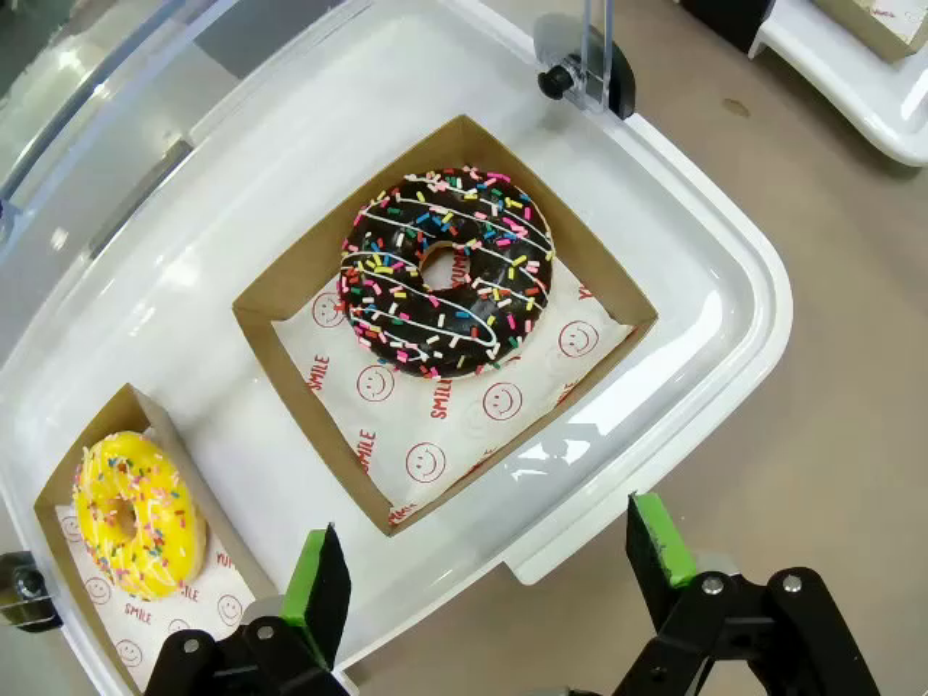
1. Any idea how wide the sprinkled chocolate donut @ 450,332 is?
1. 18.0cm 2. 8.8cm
2
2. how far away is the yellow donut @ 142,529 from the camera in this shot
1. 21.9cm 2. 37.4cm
1
